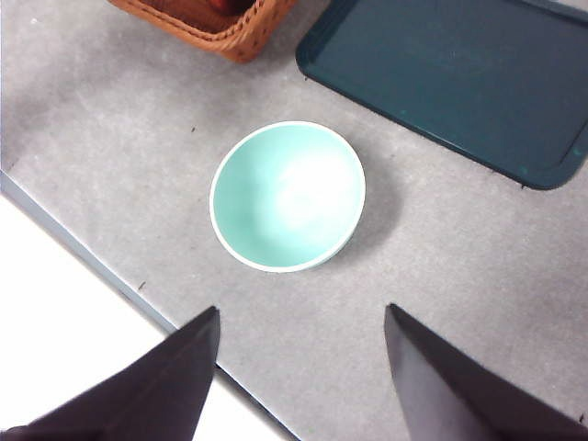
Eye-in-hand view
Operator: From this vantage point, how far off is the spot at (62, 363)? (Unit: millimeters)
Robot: 367 mm
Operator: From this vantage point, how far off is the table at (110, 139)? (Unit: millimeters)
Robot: 436 mm
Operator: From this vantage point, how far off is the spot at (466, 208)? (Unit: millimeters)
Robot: 330 mm
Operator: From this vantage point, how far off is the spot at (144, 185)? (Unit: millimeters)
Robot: 407 mm
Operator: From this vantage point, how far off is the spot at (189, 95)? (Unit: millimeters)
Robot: 430 mm
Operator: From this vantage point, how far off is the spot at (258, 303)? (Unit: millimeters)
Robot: 345 mm
